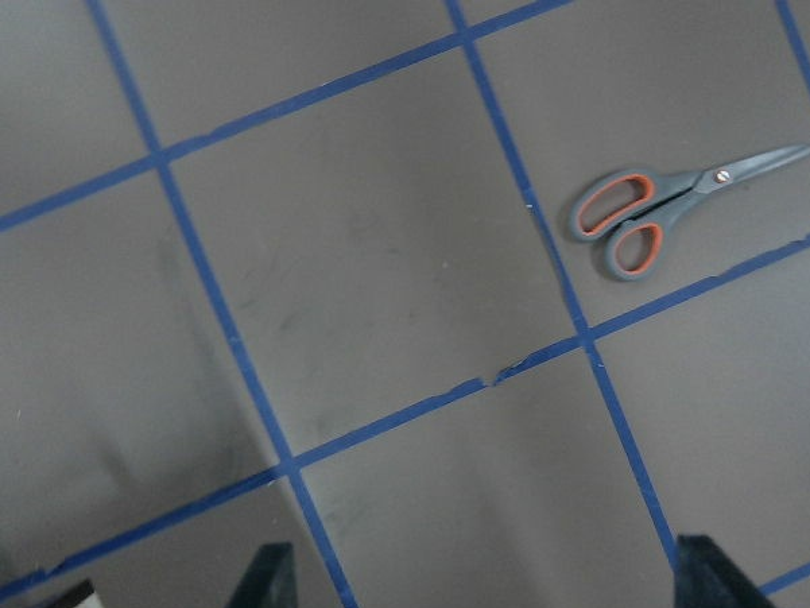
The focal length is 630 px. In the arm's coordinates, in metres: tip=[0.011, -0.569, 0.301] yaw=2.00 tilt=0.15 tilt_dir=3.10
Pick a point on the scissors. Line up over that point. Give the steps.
Scissors: pixel (666, 198)
Where the gripper would land: (427, 417)
Gap right in the picture ≈ 0.181 m
Gap up in the picture ≈ 0.158 m
Picture right, in the arm's axes = (cos(yaw), sin(yaw)) = (cos(2.00), sin(2.00)) = (-0.416, 0.909)
Picture up, in the arm's axes = (-sin(yaw), cos(yaw)) = (-0.909, -0.416)
Move = gap right · picture right + gap up · picture up = 0.181 · (-0.416, 0.909) + 0.158 · (-0.909, -0.416) = (-0.219, 0.099) m
Goal = tip + move = (0.011, -0.569) + (-0.219, 0.099) = (-0.208, -0.470) m
Length of the move = √((-0.219)² + 0.099²) = 0.240 m
Lined up before moving (within 0.02 m)? 0.240 ≥ 0.02, so no
